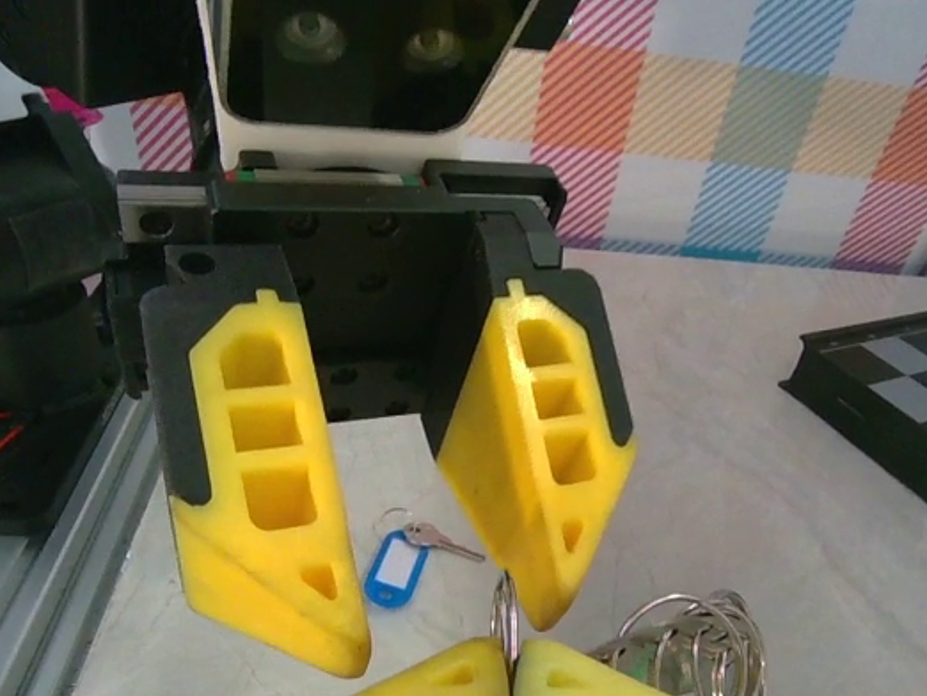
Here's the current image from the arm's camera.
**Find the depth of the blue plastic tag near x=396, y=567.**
The blue plastic tag near x=396, y=567 sits about 0.325 m away.

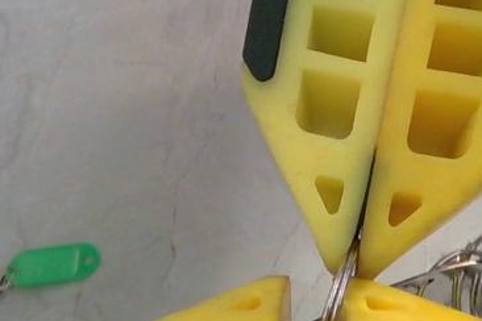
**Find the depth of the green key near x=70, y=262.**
The green key near x=70, y=262 sits about 0.287 m away.

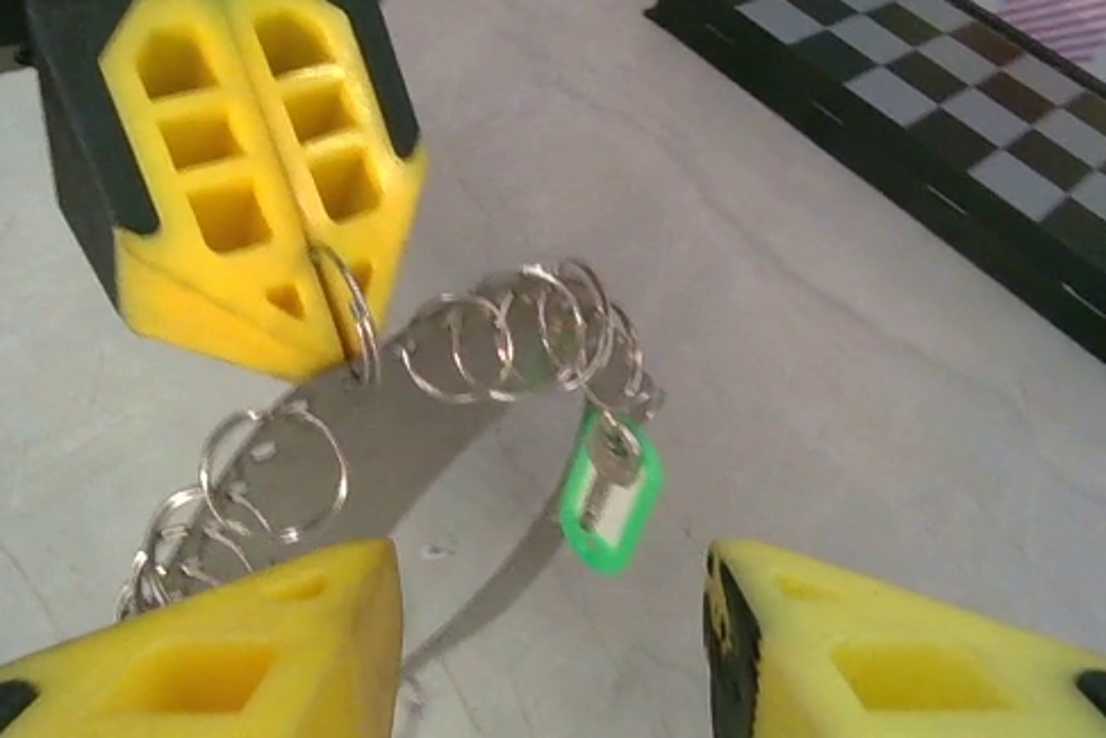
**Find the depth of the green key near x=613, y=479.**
The green key near x=613, y=479 sits about 0.164 m away.

